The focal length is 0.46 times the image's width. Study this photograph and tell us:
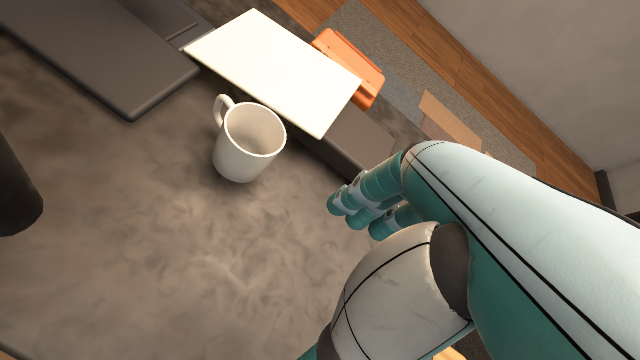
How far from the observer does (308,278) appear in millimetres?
448

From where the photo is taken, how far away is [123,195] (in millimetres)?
375

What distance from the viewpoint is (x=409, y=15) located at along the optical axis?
2900 millimetres

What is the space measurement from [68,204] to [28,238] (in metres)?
0.047

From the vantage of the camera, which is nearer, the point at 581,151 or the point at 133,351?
the point at 133,351

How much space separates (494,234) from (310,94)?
484 millimetres

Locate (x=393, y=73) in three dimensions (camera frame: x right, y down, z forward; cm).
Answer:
(54.7, -79.3, 224.7)

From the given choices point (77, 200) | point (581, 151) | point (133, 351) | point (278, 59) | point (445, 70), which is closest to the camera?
point (133, 351)

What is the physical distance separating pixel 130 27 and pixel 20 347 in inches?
16.63

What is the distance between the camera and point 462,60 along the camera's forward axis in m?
3.071

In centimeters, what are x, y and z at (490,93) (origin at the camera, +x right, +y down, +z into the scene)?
(173.0, -87.8, 306.3)

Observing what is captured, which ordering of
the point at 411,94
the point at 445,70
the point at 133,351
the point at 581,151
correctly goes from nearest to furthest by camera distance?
1. the point at 133,351
2. the point at 411,94
3. the point at 445,70
4. the point at 581,151

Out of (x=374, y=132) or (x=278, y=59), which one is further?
(x=374, y=132)

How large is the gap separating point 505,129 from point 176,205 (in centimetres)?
318.9

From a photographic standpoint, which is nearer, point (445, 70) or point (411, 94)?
point (411, 94)

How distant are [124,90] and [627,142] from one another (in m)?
4.571

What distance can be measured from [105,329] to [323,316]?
261mm

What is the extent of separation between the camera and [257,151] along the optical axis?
491 mm

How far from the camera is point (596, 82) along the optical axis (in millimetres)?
2996

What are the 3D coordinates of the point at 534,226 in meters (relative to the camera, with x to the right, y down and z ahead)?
(0.047, 0.010, 0.067)

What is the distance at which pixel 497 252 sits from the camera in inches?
2.69

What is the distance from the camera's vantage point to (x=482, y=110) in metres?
2.797

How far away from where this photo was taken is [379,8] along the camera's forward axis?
2.648 metres
